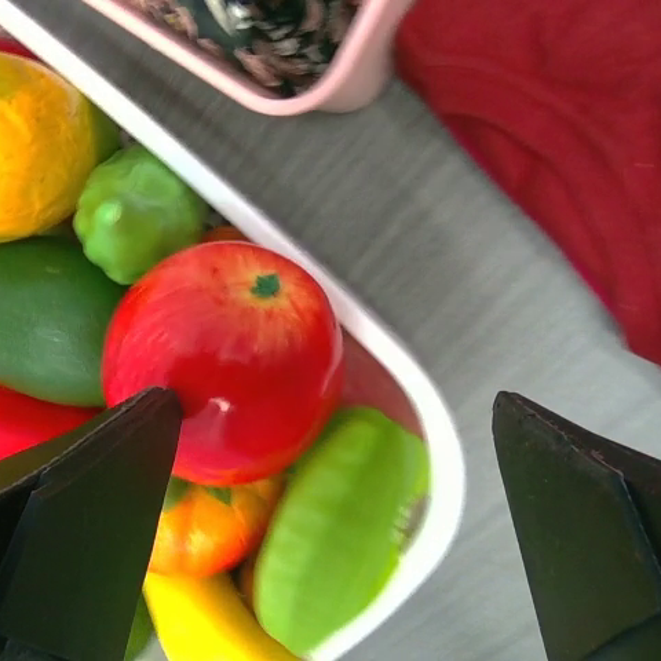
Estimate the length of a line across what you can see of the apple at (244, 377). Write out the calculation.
Physical span: about 7.3 cm
Edges: (147, 274), (308, 445)
Span in the image = sqrt((308 - 147)^2 + (445 - 274)^2) = 235 px
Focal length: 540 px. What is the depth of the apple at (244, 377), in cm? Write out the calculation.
Distance from the camera = focal length * physical span / span in the image = 540 * 7.3 / 235 = 16.8 cm
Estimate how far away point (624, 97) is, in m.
0.207
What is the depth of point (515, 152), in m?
0.229
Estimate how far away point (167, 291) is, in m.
0.159
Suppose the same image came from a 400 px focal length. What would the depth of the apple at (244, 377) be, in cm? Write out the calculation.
Distance from the camera = focal length * physical span / span in the image = 400 * 7.3 / 235 = 12.4 cm
